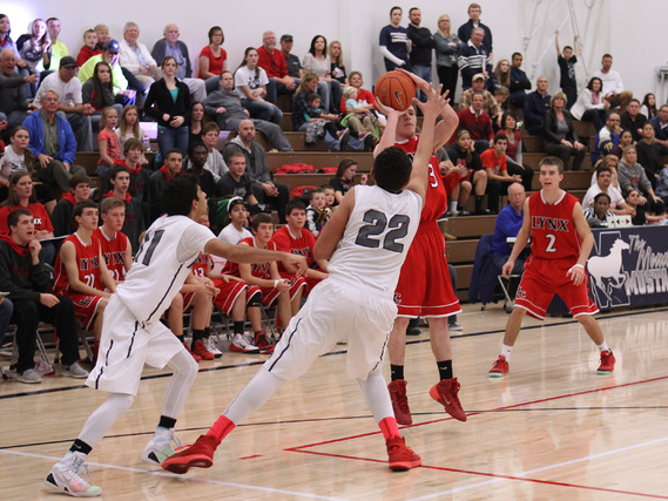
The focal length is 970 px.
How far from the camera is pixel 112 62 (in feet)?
44.5

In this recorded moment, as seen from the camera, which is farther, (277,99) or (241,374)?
(277,99)

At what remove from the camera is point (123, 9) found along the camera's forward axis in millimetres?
15037

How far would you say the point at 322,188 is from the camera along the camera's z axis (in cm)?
1142

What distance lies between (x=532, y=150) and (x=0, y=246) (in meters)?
11.7

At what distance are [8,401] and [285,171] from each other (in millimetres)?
6723

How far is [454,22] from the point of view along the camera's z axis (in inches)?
762

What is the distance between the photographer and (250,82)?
47.9ft

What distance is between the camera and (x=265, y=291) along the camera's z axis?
393 inches

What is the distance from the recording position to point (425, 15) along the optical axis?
18.9 metres

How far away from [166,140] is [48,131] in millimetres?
1811

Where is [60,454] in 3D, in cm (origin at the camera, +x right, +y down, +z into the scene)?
(-159, 119, 561)

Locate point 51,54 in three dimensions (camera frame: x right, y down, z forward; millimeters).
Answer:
(-4026, -2790, 13756)

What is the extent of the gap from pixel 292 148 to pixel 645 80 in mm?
11320

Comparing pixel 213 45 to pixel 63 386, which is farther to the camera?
pixel 213 45

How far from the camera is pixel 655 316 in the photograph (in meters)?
12.1

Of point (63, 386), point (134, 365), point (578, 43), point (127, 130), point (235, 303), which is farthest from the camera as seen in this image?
point (578, 43)

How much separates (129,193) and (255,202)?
152 cm

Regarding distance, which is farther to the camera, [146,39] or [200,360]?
[146,39]

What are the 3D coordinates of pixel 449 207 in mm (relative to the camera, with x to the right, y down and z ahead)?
(1693, -639, 14284)

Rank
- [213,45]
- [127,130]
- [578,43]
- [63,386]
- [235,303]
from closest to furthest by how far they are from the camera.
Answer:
[63,386], [235,303], [127,130], [213,45], [578,43]

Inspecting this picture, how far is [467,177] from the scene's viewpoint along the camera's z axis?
14.7 metres

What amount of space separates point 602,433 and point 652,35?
737 inches
